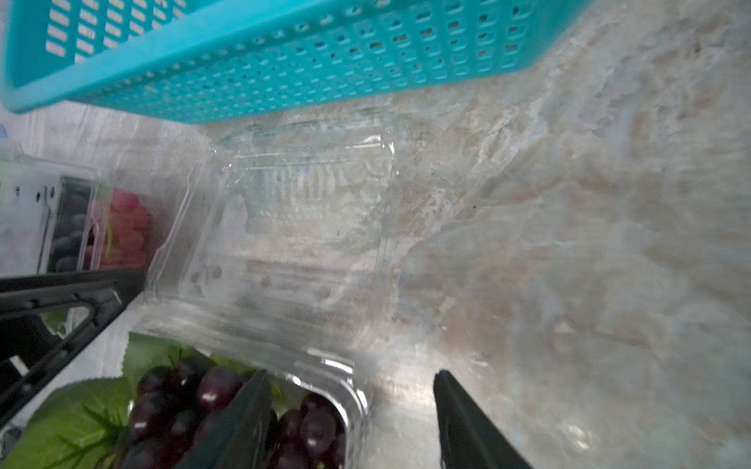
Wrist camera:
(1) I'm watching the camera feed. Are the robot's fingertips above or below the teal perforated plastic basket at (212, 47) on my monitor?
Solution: The robot's fingertips appear below the teal perforated plastic basket at (212, 47) in the photo.
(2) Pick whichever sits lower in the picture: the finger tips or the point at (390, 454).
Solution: The point at (390, 454) is lower in the picture.
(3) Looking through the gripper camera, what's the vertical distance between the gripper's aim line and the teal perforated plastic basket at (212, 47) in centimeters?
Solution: Move 10.4 centimeters up.
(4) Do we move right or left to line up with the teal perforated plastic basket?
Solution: Confirmed: left.
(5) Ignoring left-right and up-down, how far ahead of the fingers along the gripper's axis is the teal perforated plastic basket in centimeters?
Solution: 6.7 centimeters ahead.
